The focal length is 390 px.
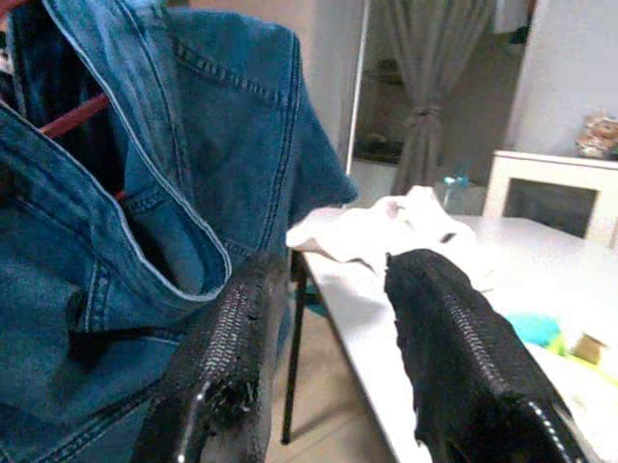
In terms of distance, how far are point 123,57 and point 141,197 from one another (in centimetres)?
7.1

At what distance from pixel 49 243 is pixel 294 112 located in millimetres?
180

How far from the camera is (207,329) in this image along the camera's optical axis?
6.6 centimetres

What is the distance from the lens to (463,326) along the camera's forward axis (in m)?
0.07

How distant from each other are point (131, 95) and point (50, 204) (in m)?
0.07

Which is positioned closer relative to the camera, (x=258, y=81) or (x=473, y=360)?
(x=473, y=360)

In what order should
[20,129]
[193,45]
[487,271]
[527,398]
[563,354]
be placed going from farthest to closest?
[487,271] > [563,354] > [193,45] > [20,129] > [527,398]

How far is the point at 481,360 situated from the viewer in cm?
6.1

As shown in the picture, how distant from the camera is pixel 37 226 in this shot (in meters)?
0.18

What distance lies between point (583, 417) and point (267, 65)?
1.206ft

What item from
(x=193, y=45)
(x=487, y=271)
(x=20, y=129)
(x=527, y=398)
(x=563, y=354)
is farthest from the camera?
(x=487, y=271)

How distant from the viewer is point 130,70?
19.9 cm

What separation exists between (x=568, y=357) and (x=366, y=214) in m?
0.47

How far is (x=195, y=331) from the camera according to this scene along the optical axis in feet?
0.22

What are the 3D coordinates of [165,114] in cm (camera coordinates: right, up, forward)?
(-7.8, 6.1, 21.2)

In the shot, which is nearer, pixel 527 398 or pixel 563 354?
pixel 527 398

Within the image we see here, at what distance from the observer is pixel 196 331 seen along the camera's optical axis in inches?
2.64

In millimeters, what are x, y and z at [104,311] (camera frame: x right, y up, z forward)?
(-95, -40, 181)

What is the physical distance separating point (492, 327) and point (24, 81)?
9.36 inches

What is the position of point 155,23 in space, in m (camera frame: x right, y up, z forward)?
(-0.083, 0.110, 0.211)

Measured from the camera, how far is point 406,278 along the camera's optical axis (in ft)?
0.29

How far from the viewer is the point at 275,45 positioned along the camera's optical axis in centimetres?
28.1

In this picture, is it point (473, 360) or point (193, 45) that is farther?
point (193, 45)
